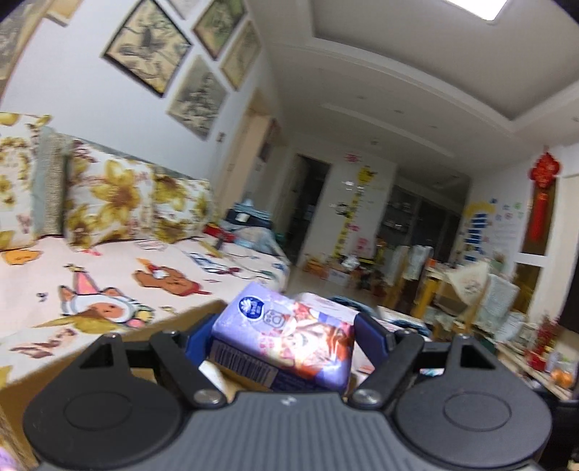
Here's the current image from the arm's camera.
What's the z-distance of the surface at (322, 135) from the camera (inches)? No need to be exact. Its depth is about 154 inches.
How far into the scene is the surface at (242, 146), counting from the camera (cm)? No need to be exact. 287 centimeters or so.
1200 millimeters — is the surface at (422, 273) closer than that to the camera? No.
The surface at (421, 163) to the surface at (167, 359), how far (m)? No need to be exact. About 4.09 meters apart.
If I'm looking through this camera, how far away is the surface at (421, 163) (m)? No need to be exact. Approximately 3.41 meters.
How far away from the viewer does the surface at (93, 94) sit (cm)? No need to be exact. That's 73 centimeters.
